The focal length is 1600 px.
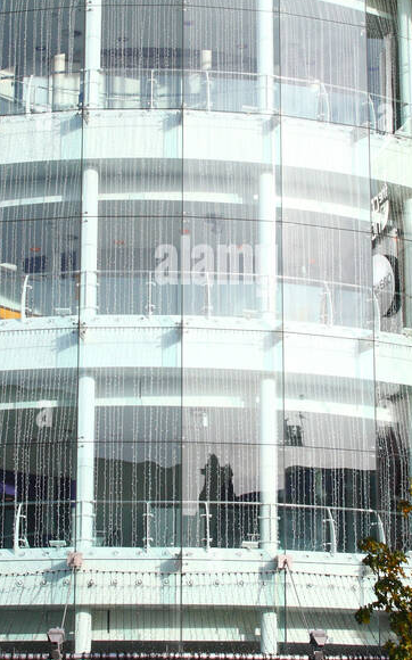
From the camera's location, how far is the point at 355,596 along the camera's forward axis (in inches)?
1321

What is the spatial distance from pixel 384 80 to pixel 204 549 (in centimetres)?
1200

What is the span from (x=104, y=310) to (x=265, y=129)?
545 centimetres

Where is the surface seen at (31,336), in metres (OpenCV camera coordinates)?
(-3.76, 0.13, 34.34)

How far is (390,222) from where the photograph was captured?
3633 centimetres

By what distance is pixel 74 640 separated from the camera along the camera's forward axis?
32.3m

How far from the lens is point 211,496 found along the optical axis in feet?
109

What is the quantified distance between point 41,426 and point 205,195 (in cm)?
616

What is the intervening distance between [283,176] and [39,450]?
8072 millimetres

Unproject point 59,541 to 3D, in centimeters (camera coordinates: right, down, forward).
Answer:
(-304, 439, 3321)

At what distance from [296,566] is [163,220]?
7.93m

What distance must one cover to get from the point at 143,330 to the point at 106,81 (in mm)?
5841

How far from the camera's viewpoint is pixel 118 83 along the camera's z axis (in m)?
35.5

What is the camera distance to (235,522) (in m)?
33.1

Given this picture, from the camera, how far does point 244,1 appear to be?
36.1 meters

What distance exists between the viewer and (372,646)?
33115 mm

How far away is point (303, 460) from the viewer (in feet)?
111

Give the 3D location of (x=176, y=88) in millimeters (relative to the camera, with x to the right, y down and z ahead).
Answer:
(-645, -5377, 35440)
